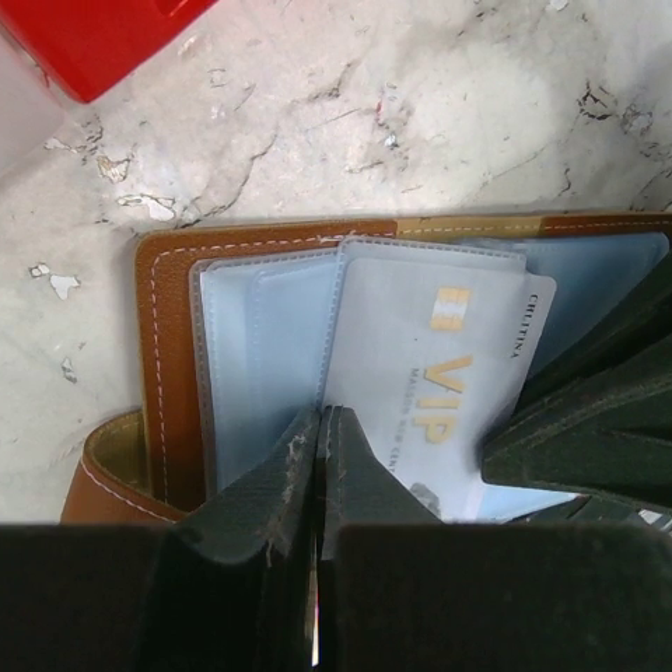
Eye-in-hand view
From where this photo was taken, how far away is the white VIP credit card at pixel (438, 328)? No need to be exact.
It's about 15 cm away.
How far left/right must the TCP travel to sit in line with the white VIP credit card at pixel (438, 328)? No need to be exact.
From here, 3 cm right.
